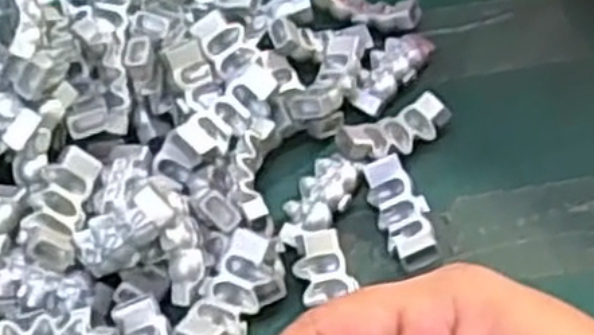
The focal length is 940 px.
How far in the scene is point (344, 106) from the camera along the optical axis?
1.300ft

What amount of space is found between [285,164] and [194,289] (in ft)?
0.246

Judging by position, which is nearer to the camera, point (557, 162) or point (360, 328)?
point (360, 328)

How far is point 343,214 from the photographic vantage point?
0.370 metres

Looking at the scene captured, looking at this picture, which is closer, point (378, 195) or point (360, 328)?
point (360, 328)

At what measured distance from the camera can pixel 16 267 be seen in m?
0.341

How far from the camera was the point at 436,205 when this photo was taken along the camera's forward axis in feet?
1.230

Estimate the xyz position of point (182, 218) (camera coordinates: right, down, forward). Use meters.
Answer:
(-0.040, 0.018, 0.338)

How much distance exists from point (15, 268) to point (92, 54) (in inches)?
3.69

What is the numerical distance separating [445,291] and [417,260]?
11.7cm

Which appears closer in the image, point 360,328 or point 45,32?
point 360,328

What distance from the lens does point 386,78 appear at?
39.8 centimetres

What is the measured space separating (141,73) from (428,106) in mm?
116

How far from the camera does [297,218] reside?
14.27 inches

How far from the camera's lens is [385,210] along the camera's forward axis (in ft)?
1.207

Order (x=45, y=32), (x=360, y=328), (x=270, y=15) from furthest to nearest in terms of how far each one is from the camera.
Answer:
1. (x=270, y=15)
2. (x=45, y=32)
3. (x=360, y=328)

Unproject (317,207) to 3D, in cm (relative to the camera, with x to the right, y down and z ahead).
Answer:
(0.8, 1.5, 36.2)

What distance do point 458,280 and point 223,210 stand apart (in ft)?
0.409

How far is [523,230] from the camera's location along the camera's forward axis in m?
0.367

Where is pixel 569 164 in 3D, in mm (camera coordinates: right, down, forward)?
(115, -1, 386)

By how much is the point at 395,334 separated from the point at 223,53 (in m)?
0.194

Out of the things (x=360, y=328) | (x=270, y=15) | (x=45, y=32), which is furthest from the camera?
(x=270, y=15)

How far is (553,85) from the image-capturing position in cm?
40.6
